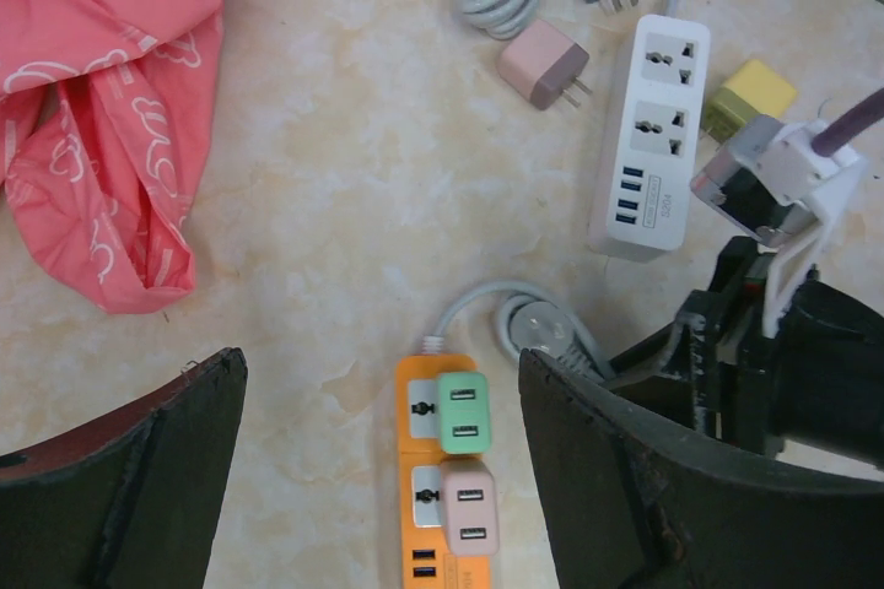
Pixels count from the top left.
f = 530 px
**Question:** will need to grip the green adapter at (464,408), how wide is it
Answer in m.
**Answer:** 0.03 m

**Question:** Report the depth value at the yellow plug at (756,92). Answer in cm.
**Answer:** 34 cm

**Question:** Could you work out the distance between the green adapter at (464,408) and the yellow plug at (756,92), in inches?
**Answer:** 11 in

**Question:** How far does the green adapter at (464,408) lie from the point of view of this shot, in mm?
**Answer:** 286 mm

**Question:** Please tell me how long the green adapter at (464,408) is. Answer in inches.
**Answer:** 2 in

